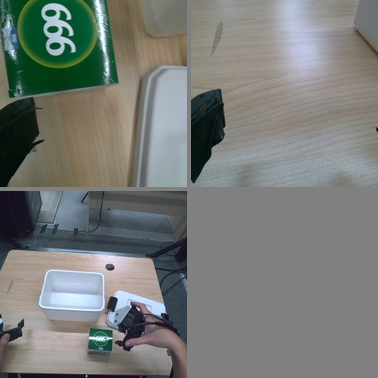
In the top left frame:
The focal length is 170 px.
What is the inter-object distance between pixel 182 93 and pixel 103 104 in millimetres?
87

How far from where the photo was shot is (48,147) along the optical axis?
0.19m

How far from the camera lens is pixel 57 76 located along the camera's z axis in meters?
0.12

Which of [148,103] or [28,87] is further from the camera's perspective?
[148,103]

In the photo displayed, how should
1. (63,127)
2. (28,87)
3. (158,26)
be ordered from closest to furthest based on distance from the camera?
(28,87) → (158,26) → (63,127)

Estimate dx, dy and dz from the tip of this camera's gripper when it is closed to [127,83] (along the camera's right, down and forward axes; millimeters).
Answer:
(23, -18, 86)

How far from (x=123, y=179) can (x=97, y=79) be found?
13.7 cm

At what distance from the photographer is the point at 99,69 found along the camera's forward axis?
0.393 feet

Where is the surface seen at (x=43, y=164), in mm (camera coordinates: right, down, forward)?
(-55, 78, 190)

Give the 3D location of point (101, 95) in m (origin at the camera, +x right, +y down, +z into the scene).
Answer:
(0.010, 0.002, 0.195)

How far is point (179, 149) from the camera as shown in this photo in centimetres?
17.1

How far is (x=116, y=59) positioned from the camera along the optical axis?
197mm

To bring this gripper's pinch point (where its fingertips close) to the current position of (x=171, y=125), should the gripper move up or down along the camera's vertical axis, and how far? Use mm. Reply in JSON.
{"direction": "down", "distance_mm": 27}

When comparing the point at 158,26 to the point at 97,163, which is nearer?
the point at 158,26

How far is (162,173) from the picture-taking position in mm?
170

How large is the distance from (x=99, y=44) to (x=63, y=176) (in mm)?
150

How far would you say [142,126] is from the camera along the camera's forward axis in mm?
181

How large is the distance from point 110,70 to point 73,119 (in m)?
0.09

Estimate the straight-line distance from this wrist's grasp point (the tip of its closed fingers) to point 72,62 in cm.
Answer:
4.3

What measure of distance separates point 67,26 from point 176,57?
145mm

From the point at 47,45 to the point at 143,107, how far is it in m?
0.12

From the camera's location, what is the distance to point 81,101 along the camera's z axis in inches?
7.63

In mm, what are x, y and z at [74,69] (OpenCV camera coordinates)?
(-13, -16, 119)

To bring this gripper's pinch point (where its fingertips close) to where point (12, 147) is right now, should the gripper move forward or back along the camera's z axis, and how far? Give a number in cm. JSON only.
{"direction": "back", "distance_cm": 4.1}

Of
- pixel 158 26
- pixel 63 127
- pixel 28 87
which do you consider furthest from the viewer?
pixel 63 127

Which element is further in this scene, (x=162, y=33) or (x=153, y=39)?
(x=153, y=39)

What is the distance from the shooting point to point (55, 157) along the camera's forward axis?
19.1 centimetres
